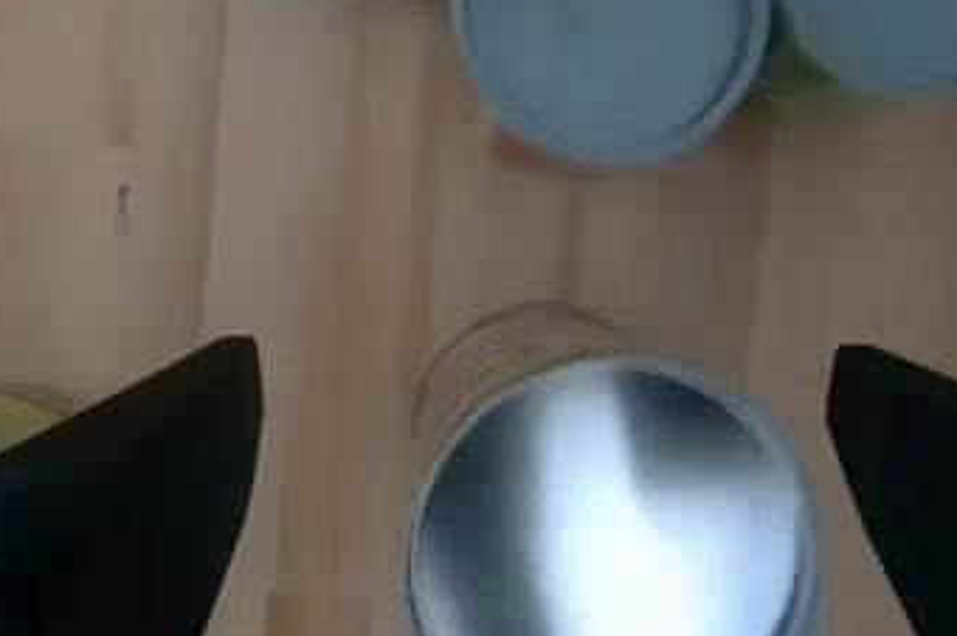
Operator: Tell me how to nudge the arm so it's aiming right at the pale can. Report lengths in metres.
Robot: right by 0.009 meters and down by 0.034 meters
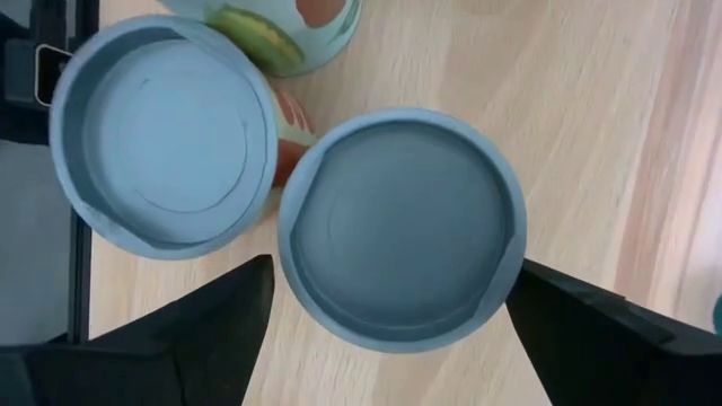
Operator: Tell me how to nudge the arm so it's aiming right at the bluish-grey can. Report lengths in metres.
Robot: right by 0.001 meters and up by 0.016 meters
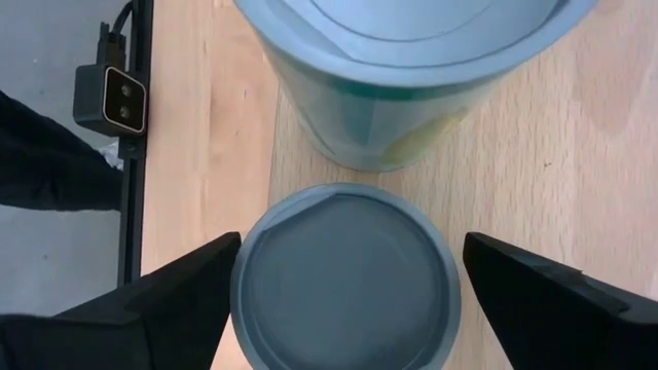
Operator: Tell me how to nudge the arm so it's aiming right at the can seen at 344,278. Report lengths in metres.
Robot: left by 0.005 meters and down by 0.006 meters
